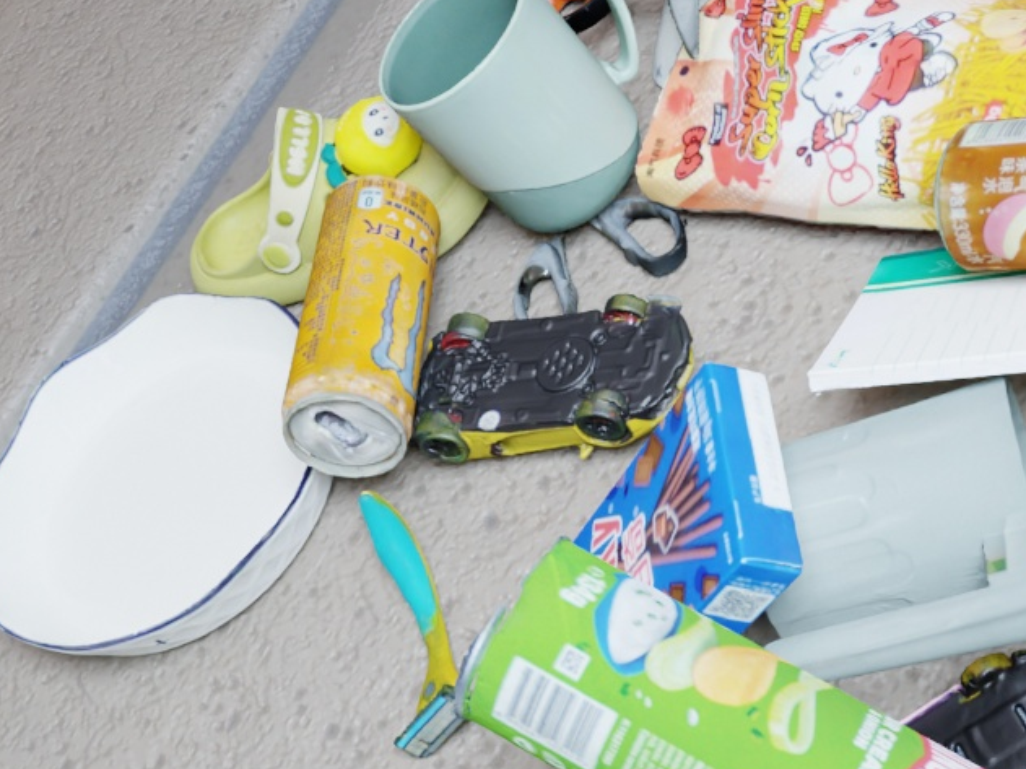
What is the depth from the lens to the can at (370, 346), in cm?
69.8
